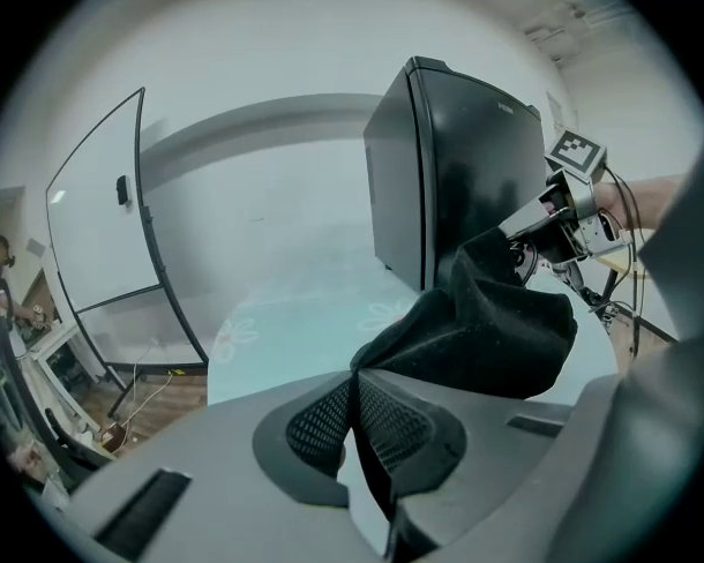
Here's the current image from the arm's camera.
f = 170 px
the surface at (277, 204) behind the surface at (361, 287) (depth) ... 27.7 centimeters
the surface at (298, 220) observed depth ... 79.2 centimeters
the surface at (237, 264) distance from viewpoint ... 81.0 centimeters
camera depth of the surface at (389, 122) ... 31.3 centimeters
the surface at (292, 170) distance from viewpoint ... 70.5 centimeters
